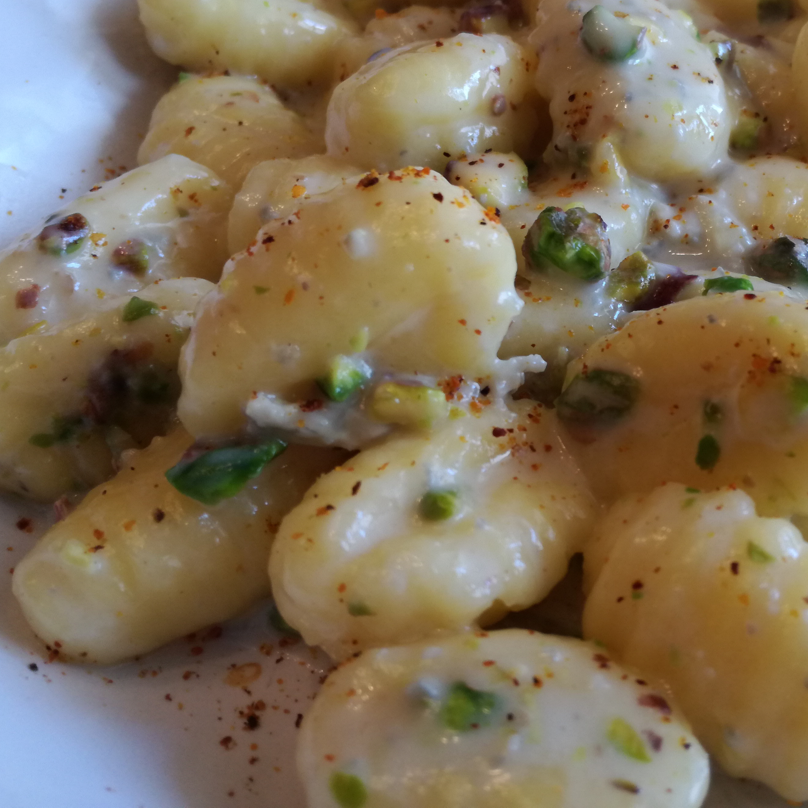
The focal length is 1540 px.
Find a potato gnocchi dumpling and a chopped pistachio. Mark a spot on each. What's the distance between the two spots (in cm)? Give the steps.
Potato gnocchi dumpling: pixel (351, 308), depth ≈ 13.1 cm
Chopped pistachio: pixel (222, 470), depth ≈ 13.4 cm
Difference across the image ≈ 1.8 cm
Depth difference = 13.4 − 13.1 = 0.3 cm
Straight-line distance = √(difference across the image² + depth difference²) = √(1.8² + 0.3²) = 1.8 cm
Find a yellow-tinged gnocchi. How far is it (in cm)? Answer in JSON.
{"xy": [733, 400], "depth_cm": 13.4}
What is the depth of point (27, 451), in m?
0.144
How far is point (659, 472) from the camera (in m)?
0.138
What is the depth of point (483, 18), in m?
0.187
